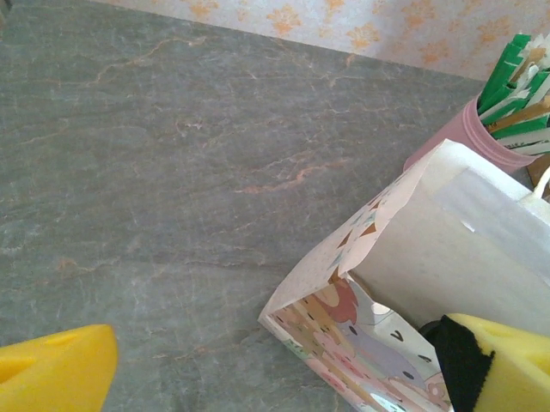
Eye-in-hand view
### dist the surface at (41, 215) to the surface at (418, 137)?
566 millimeters

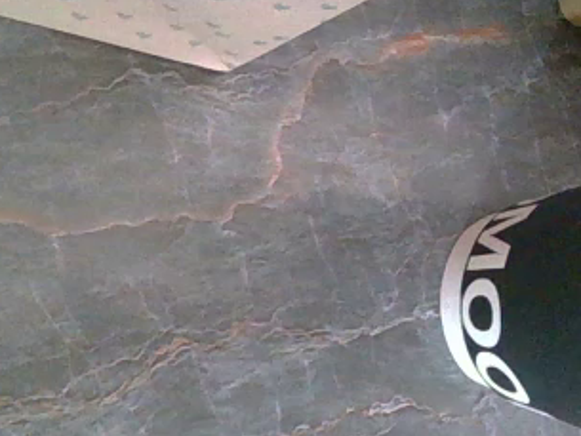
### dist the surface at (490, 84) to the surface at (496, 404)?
106 millimeters

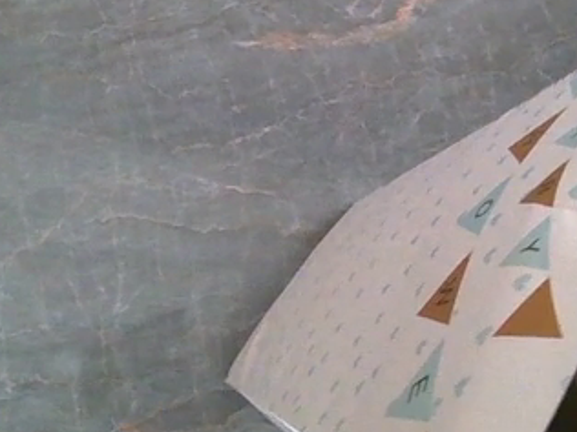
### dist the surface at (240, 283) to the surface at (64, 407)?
98 millimeters

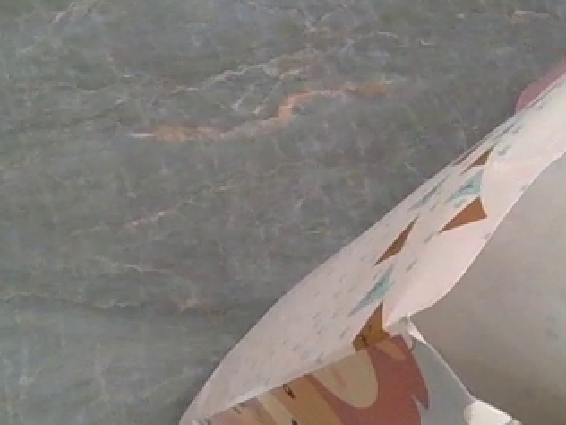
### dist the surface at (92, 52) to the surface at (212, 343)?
183 millimeters

